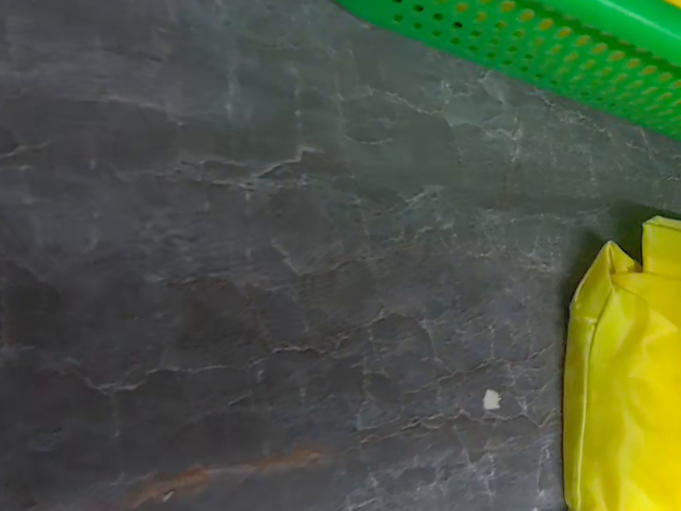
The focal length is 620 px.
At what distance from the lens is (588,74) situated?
8.92 inches

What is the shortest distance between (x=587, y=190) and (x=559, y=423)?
9.6 centimetres

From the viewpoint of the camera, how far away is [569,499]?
0.730 ft

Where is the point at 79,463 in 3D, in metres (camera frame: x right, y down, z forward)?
(-0.067, 0.054, 0.199)

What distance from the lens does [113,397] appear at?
0.671 ft

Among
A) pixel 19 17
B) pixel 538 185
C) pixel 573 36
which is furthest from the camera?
pixel 538 185

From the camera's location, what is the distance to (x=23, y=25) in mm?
225

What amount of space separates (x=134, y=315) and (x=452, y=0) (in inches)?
5.27

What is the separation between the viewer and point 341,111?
241mm

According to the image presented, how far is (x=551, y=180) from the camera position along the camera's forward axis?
25.6cm

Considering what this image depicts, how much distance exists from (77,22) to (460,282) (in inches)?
5.59

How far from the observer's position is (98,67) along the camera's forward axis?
227 mm

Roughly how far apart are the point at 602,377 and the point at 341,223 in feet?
0.372

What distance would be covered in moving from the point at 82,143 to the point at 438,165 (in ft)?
0.371

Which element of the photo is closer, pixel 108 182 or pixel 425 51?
pixel 108 182

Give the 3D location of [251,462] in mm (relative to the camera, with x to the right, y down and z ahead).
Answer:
(-25, 60, 207)

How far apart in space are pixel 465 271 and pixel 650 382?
8.6 cm

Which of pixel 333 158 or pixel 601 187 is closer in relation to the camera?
pixel 333 158

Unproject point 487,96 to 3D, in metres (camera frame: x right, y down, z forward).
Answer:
(0.061, -0.062, 0.258)

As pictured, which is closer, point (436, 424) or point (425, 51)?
point (436, 424)

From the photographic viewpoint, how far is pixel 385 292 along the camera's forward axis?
0.229 metres

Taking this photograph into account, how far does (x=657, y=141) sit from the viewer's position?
0.276 metres

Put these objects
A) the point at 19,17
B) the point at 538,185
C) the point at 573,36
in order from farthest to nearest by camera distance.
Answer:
the point at 538,185 > the point at 19,17 > the point at 573,36
